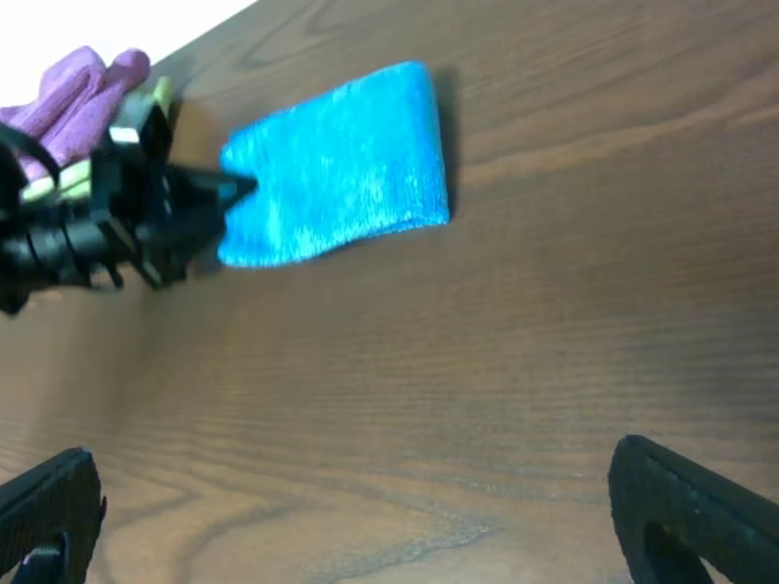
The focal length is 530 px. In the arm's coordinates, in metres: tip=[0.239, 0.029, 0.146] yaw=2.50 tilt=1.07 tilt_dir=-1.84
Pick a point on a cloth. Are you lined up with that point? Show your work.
Cloth: at (338, 154)
Spot straight below the gripper: (564, 545)
Error right in the picture ~ -0.089 m
Error up in the picture ~ 0.233 m
Picture right, in the arm's axes = (cos(yaw), sin(yaw)) = (cos(2.50), sin(2.50)) = (-0.801, 0.598)
Picture up, in the arm's axes = (-sin(yaw), cos(yaw)) = (-0.598, -0.801)
Move = error right * picture right + error up * picture up = -0.089 * (-0.801, 0.598) + 0.233 * (-0.598, -0.801) = (-0.068, -0.240) m
Target = tip + move = (0.239, 0.029) + (-0.068, -0.240) = (0.171, -0.211) m
Distance to move = sqrt((-0.068)**2 + (-0.240)**2) = 0.249 m
Lined up (within 0.02 m)? 0.249 >= 0.02, so no
